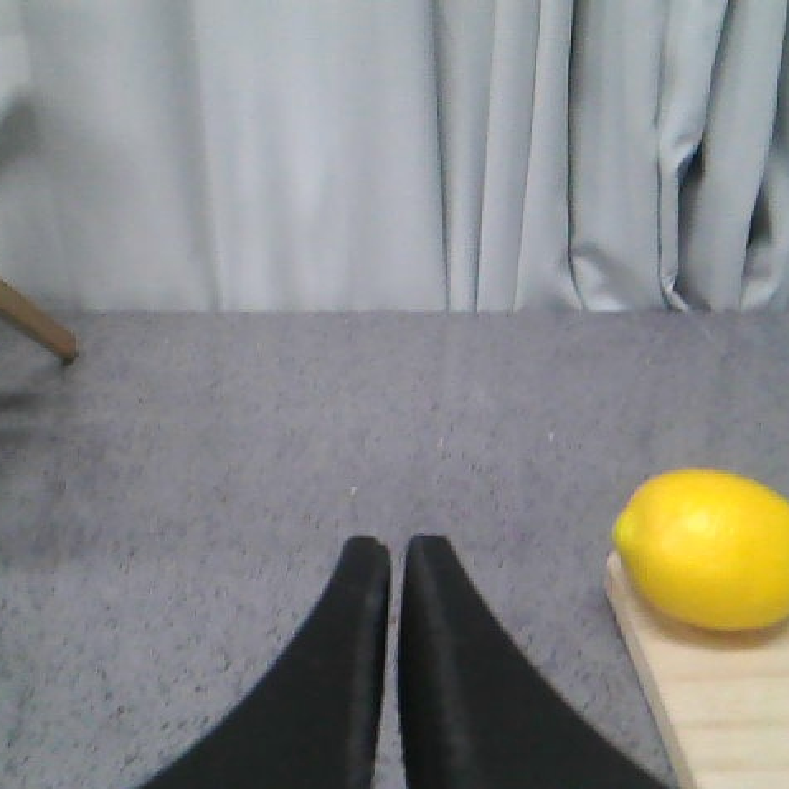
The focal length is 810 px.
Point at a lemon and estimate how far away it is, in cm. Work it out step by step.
Pixel: (718, 552)
Edges: (683, 619), (752, 481)
Apparent size = √((752 - 683)² + (619 - 481)²) = 154 px
Real size ≈ 6.5 cm
Distance from the camera = focal length × real size / apparent size = 810 × 6.5 / 154 = 34.2 cm
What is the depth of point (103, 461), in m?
0.503
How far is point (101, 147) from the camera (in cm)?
62.9
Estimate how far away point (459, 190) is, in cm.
66.5
